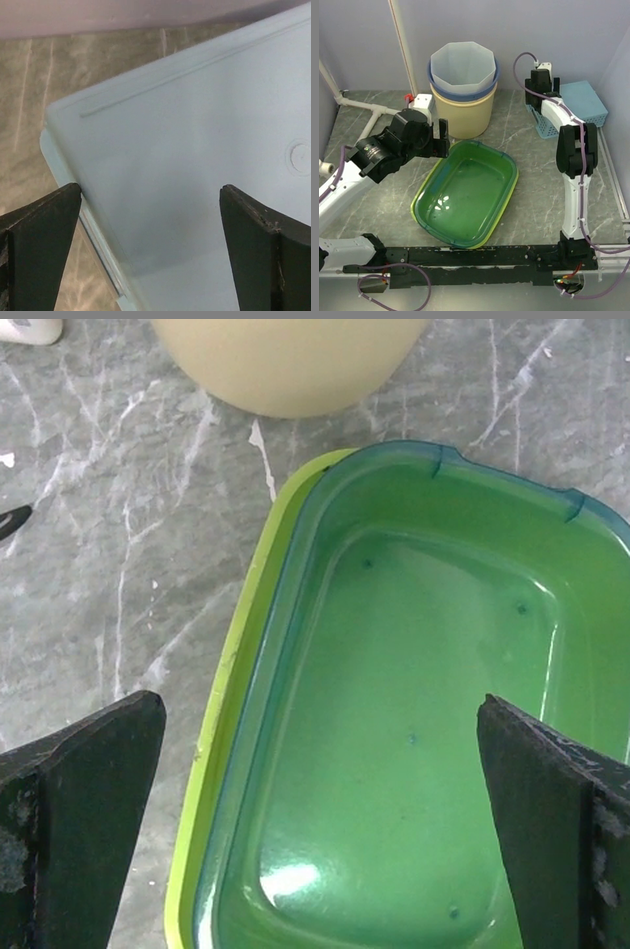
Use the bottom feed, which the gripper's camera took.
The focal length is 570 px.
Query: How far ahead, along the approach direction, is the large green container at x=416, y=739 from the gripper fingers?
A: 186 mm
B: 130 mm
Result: B: 130 mm
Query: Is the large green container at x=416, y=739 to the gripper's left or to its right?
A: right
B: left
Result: A: right
